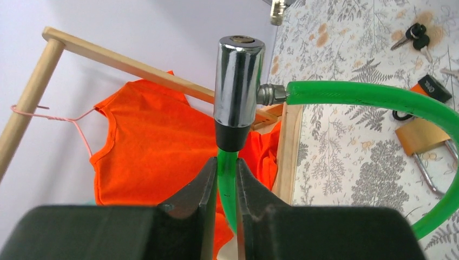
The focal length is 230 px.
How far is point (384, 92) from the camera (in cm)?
12.5
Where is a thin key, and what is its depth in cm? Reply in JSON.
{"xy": [446, 71], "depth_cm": 33.6}
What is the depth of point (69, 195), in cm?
52.1
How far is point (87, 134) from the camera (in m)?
0.551
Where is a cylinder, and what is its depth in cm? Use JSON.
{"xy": [241, 49], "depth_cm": 9.3}
